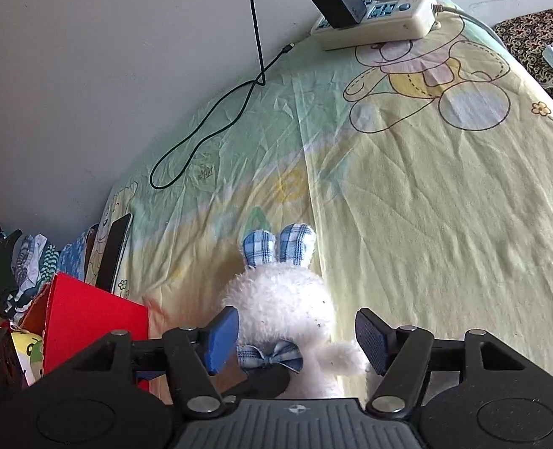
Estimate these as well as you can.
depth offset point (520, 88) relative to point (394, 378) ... 12.4 cm
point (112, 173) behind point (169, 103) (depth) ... 13.8 cm
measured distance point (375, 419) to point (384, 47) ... 37.5 cm
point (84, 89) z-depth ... 48.1 cm
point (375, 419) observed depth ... 5.0 cm
